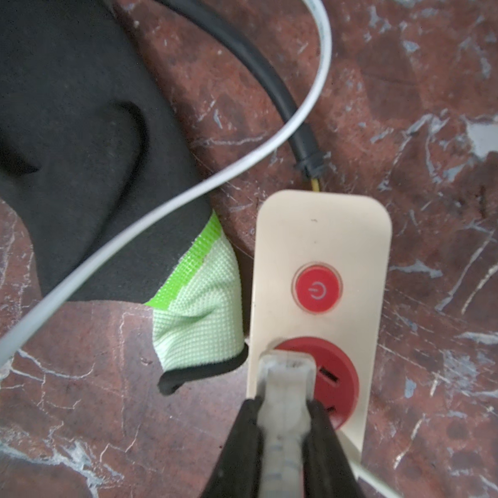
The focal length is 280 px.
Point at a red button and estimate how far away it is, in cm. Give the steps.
Position in the image: (318, 286)
Edge pixels: (317, 264), (317, 313)
Size in the image = 313 − 264 = 49 px
Real size ≈ 1.6 cm
Depth = focal length × real size ÷ size in the image = 280 × 1.6 ÷ 49 = 9.1 cm
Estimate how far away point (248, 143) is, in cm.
12.0
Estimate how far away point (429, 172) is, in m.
0.116
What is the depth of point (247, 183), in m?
0.122
